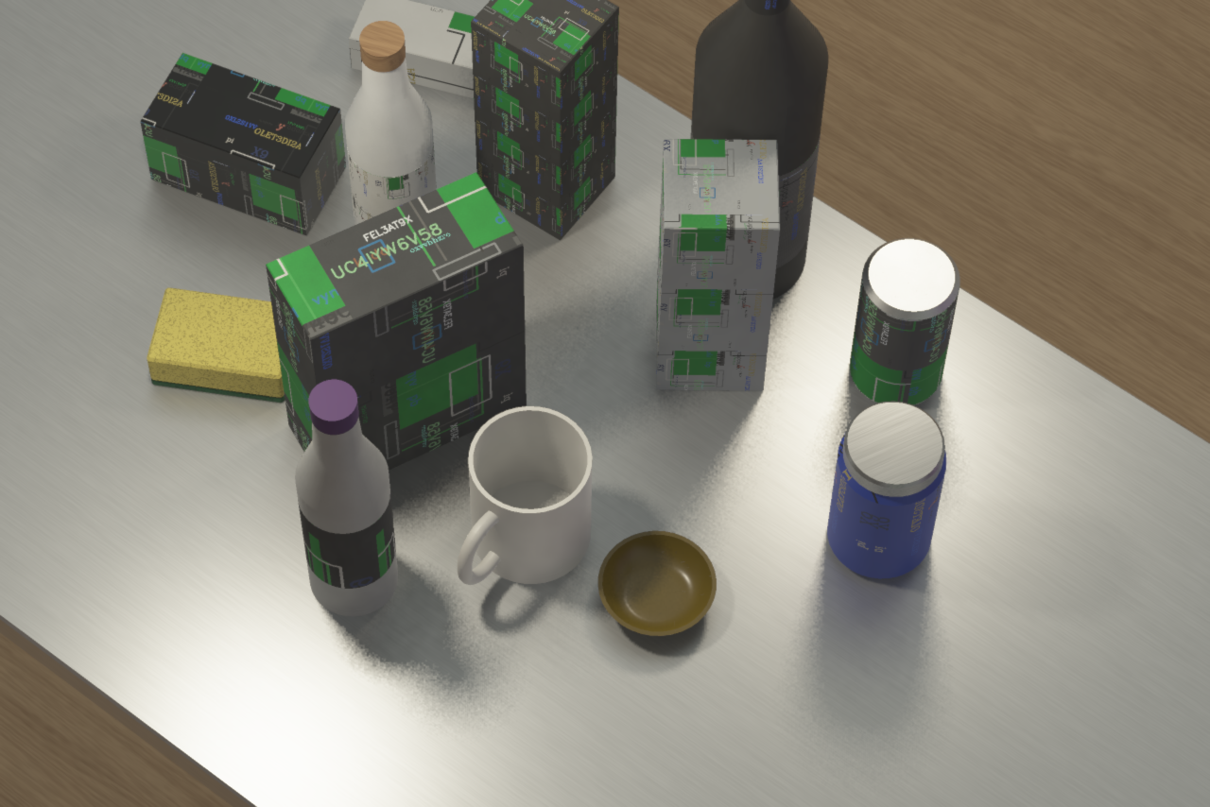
Query: How far does the box at (244, 144) lie from the point of view of this shot?
Result: Around 2.28 metres.
Query: From the camera, how far is the bowl at (657, 583)?
Result: The camera is 2.18 metres from the bowl at (657, 583).
Query: What depth would a depth sensor at the camera report for the spot at (521, 196)?
Result: It's about 2.31 metres away.
Query: Say how far the box at (244, 144) is from the bowl at (657, 583).
Result: Roughly 0.43 metres in a straight line.
Query: Is it more than 0.9 metres from the camera to the spot at (966, 441)? Yes or no?
Result: yes
